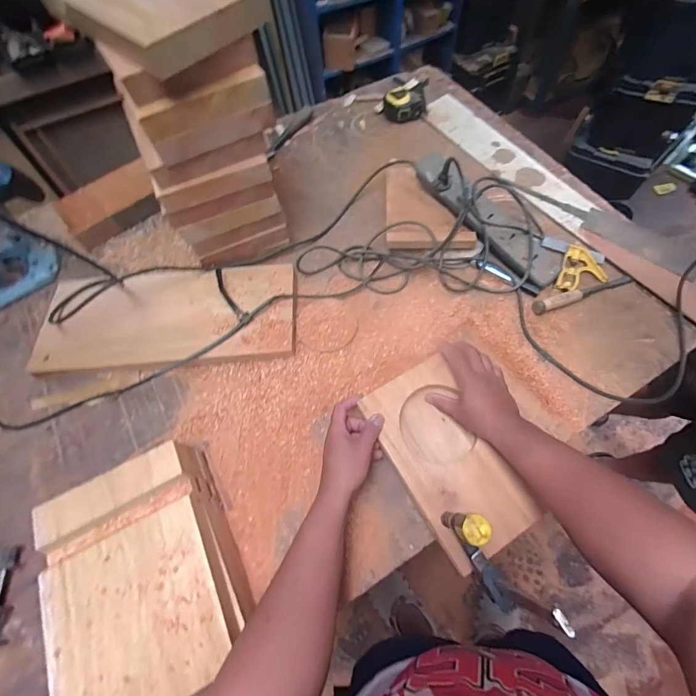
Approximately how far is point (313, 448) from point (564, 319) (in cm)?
49.3

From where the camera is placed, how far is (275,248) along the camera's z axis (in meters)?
0.714

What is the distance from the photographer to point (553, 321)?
637mm

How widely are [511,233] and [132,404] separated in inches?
28.85

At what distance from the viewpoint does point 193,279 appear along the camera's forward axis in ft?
2.242

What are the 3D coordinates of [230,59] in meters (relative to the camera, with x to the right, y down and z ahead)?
(-0.147, -0.367, 0.450)

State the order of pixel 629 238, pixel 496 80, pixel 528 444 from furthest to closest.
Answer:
1. pixel 496 80
2. pixel 629 238
3. pixel 528 444

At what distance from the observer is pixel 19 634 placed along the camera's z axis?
0.518 metres

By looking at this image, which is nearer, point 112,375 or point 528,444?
point 528,444

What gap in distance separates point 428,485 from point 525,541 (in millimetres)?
983

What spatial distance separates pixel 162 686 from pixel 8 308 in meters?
0.685

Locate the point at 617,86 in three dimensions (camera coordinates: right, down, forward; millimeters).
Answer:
(1121, -1086, 1382)

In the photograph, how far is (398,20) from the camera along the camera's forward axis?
61.42 inches

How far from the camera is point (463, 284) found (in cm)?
66.9

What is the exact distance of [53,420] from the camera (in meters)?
0.624

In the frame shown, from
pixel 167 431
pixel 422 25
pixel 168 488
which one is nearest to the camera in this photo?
pixel 168 488

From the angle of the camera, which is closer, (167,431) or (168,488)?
(168,488)

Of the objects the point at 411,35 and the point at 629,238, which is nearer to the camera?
the point at 629,238

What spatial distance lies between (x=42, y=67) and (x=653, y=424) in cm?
253.6

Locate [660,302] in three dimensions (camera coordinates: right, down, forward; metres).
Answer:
(0.570, -0.085, 0.627)

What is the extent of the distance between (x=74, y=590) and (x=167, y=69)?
0.596 m

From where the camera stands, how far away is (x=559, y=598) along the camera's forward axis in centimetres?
115.8

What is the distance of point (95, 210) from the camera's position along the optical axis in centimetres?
75.8
